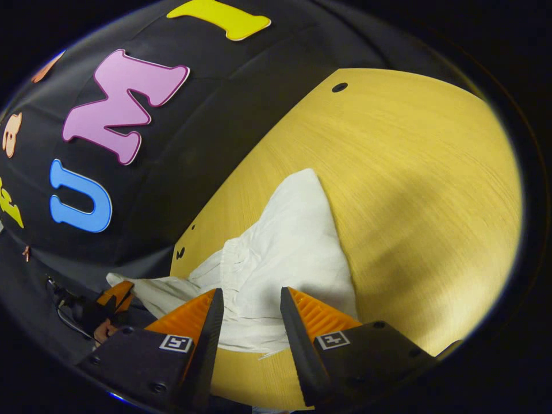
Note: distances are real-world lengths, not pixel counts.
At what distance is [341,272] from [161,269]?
79.6cm

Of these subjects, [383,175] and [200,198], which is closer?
[383,175]

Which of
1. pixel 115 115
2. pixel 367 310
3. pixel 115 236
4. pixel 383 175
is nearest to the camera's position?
pixel 367 310

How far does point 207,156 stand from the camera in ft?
1.690

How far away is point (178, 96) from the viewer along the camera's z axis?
35.5 cm

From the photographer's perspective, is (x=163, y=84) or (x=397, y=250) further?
(x=163, y=84)

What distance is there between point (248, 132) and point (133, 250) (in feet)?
2.214

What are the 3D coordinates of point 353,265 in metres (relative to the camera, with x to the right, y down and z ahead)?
(0.091, 0.074, 0.188)

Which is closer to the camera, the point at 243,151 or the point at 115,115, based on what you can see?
the point at 115,115

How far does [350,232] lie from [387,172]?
104mm

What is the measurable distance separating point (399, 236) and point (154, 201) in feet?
2.078

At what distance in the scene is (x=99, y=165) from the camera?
33.7 cm

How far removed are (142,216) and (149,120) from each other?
369 mm

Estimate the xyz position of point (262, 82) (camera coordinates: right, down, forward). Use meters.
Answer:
(-0.019, -0.413, 0.422)

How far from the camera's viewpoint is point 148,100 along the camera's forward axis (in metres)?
0.314

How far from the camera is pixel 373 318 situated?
13.5 cm

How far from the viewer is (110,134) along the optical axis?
0.310 meters

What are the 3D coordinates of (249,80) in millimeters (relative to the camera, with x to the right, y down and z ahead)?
(-53, -413, 406)

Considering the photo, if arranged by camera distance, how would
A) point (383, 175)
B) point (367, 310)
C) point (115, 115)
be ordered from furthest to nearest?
point (115, 115) > point (383, 175) > point (367, 310)

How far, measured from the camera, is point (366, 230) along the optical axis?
0.651 feet

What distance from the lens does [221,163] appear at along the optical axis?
55.4 cm

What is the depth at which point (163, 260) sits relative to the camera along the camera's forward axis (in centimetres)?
65.3

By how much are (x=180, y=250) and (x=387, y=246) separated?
26.41 inches
